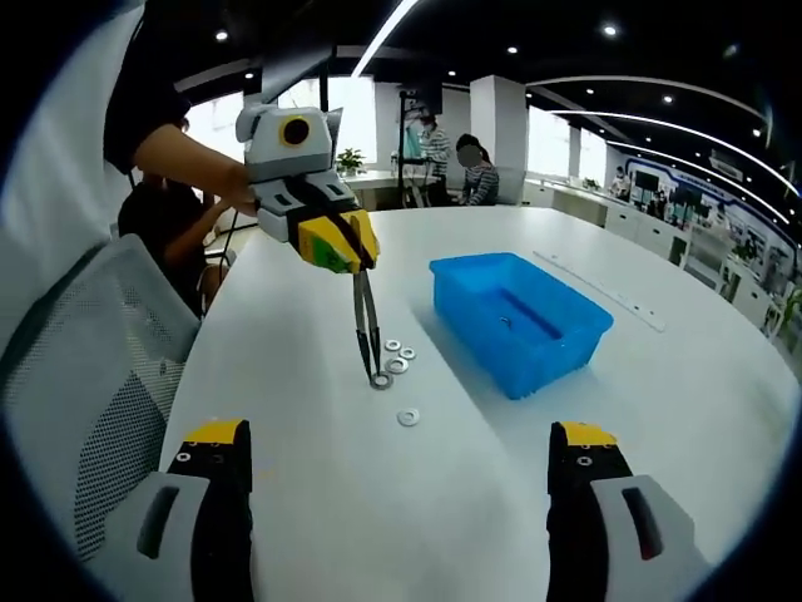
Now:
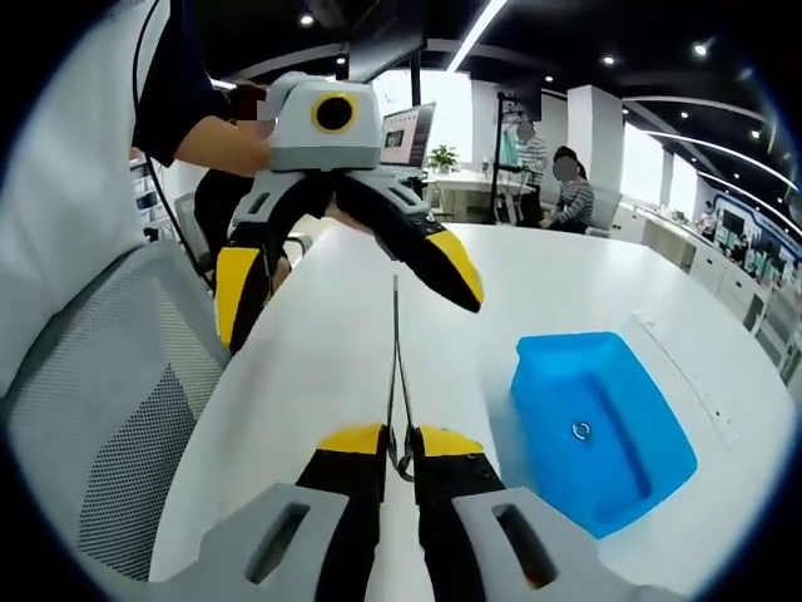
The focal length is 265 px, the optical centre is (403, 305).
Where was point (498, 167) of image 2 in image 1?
[402, 162]
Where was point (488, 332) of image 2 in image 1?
[409, 277]
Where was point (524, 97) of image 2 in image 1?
[425, 93]
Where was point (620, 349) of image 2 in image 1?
[519, 262]
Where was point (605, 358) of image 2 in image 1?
[509, 271]
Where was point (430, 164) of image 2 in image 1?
[337, 169]
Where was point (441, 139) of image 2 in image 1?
[347, 143]
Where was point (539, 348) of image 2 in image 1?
[450, 265]
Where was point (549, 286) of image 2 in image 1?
[456, 243]
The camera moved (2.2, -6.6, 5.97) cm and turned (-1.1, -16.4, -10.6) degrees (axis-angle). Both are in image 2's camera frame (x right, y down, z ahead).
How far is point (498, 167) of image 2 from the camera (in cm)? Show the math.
Match in image 1: (402, 162)
Lens distortion: too large to triangulate
Depth by eye ~ 157.1 cm
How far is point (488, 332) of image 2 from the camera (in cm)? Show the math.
Match in image 1: (409, 277)
Lens distortion: small
Corrected for the turn = (409, 277) rotated by (1.1, 16.4, 10.6) degrees = (493, 279)
Parallax in y = 279 - 332 = -53 px
Pixels from centre = 279 - 305 = -26 px
Depth = (focal length * move down - pixels from centre * move ahead) / parallax = (265 * (-6.6) - (-26) * 5.97) / (-53) = (-1749 - (-155.22)) / (-53) = -1593.78 / (-53) = 30.1 cm
